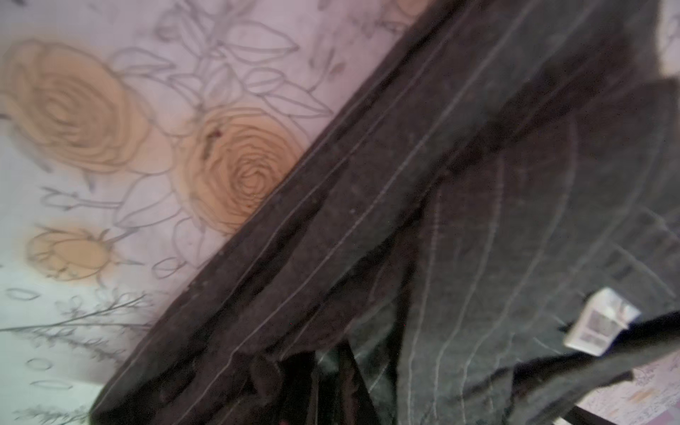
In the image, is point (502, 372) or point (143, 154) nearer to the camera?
point (143, 154)

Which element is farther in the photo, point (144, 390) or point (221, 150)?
point (144, 390)

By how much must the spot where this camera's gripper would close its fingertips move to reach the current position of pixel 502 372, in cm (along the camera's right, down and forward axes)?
(7.0, 0.5, 0.1)

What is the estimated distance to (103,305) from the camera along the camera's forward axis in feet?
0.25

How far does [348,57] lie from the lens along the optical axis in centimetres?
6.3

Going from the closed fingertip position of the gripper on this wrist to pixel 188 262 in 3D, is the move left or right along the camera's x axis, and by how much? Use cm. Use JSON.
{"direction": "left", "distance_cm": 4.6}

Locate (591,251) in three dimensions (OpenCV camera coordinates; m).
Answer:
(0.069, 0.007, 0.062)

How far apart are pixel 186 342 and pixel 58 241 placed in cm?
4.8

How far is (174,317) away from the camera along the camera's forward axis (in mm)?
81

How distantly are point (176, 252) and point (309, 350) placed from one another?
0.05 m

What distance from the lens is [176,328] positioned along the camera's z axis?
83 mm

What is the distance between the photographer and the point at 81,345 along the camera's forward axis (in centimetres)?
8.2

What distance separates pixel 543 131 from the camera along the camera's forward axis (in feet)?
0.18

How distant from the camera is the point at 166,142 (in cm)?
6.2

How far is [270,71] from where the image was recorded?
6.0 cm

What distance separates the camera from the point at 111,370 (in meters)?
0.09

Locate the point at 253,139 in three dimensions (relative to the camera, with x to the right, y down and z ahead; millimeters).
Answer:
(-21, -22, 67)

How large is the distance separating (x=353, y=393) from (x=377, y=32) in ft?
0.30

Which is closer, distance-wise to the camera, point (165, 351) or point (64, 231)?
point (64, 231)

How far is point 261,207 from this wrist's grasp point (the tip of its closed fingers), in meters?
0.06

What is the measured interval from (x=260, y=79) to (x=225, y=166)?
0.079 ft

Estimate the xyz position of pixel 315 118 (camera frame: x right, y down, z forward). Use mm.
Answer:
(-4, -28, 68)

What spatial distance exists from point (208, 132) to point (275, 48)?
0.03 metres

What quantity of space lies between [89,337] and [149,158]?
6.6cm
